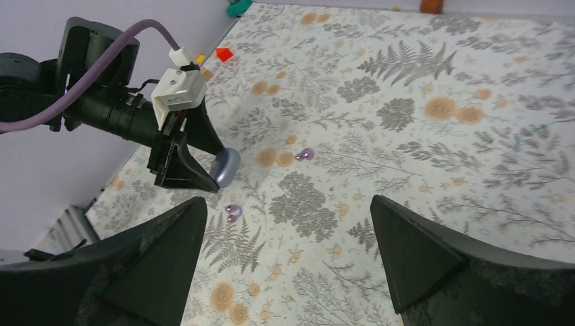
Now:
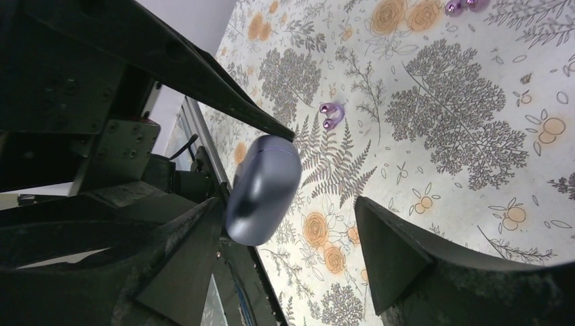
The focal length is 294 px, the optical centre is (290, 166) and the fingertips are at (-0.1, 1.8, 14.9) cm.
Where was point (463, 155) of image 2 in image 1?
[311, 226]
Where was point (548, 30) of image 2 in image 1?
[335, 170]
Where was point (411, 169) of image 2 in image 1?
[286, 238]
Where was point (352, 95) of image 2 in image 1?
[247, 200]
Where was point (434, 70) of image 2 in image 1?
[293, 185]
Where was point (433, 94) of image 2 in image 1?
[294, 197]
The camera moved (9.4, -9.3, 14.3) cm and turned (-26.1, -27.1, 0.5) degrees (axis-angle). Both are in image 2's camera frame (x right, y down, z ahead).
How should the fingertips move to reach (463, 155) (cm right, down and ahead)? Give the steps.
In image 1: (311, 226)
Lens distortion: small
Without the rotation = (311, 226) rotated by (26.1, 27.1, -0.5) degrees = (472, 84)
Parallax in y = 84 - 155 = -71 px
Pixels from centre = 84 - 166 = -82 px
Depth = (focal length * move down - pixels from centre * move ahead) / parallax = (294 * (-9.3) - (-82) * 14.3) / (-71) = (-2734.2 - (-1172.6)) / (-71) = -1561.6 / (-71) = 22.0 cm
Right of the camera: about 13.1 cm
Down from the camera: about -0.8 cm
From the fingertips = (right, down, depth) - fingertips = (13.1, -0.8, 22.0) - (-0.1, 1.8, 14.9) = (13.2, -2.6, 7.1) cm
Would the fingertips close on that exact spot? no
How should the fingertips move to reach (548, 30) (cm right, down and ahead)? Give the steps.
In image 1: (335, 170)
Lens distortion: small, but there's too little parallax to triangulate reliably
Depth: about 19.0 cm
Right of the camera: about 16.9 cm
Down from the camera: about -8.8 cm
From the fingertips = (right, down, depth) - fingertips = (16.9, -8.8, 19.0) - (-0.1, 1.8, 14.9) = (17.0, -10.6, 4.1) cm
Would the fingertips close on that exact spot? no
